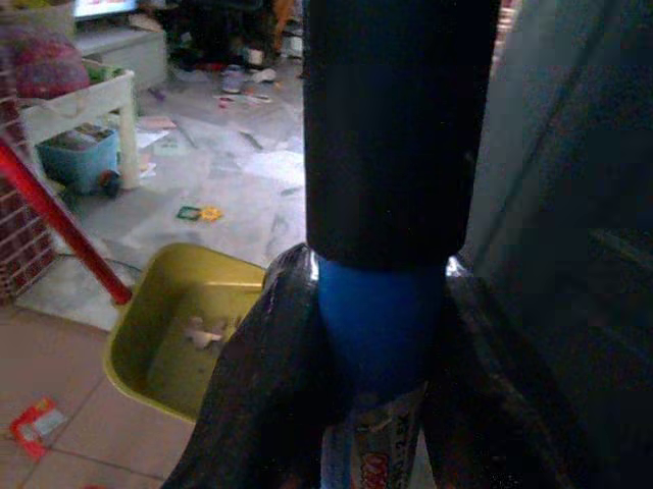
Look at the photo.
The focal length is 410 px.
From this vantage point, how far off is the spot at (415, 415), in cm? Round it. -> 8
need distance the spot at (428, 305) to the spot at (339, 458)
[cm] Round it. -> 4
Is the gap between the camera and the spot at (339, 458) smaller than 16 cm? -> yep
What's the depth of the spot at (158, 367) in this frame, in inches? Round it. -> 22
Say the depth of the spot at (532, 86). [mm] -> 536
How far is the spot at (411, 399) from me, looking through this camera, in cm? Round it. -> 7
